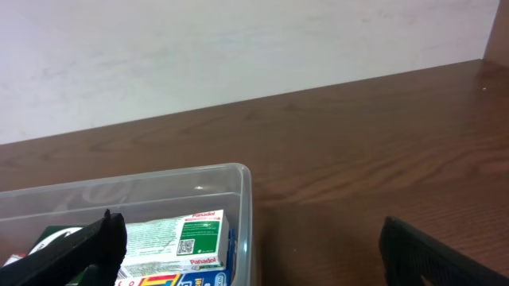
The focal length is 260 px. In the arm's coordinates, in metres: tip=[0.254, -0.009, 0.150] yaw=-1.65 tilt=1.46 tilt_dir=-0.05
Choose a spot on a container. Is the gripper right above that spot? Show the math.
Container: at (167, 194)
Spot straight below the gripper: below the picture
Error right in the picture ≈ -0.114 m
Error up in the picture ≈ 0.144 m
Picture right, in the arm's axes = (cos(yaw), sin(yaw)) = (cos(-1.65), sin(-1.65)) = (-0.079, -0.997)
Picture up, in the arm's axes = (-sin(yaw), cos(yaw)) = (0.997, -0.079)
Move = error right * picture right + error up * picture up = -0.114 * (-0.079, -0.997) + 0.144 * (0.997, -0.079) = (0.153, 0.102) m
Target = tip + move = (0.254, -0.009) + (0.153, 0.102) = (0.407, 0.093) m
Length of the move = sqrt(0.153^2 + 0.102^2) = 0.184 m
Lined up (within 0.02 m)? 0.184 >= 0.02, so no
